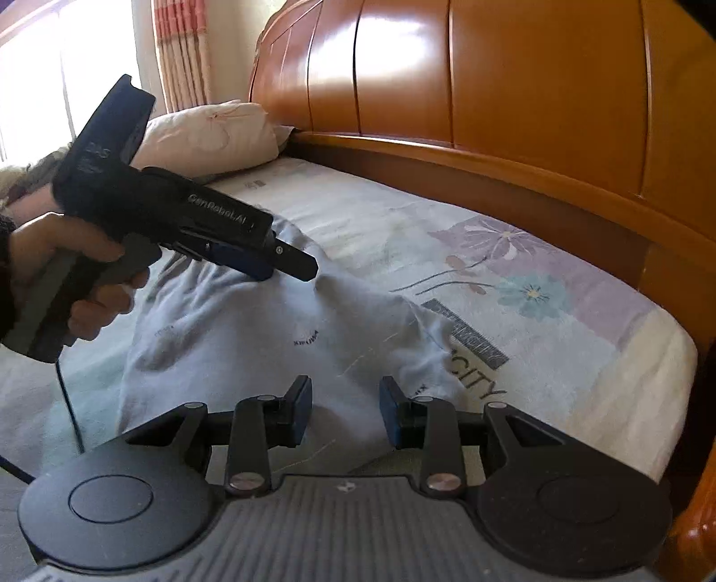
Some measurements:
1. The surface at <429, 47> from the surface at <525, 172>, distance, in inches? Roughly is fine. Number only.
9
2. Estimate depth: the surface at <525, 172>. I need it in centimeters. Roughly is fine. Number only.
28
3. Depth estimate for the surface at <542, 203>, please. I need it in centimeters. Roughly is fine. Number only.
29
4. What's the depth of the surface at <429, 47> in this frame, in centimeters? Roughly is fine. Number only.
34
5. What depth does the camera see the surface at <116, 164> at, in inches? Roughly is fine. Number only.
5
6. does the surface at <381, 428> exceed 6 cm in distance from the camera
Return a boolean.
true
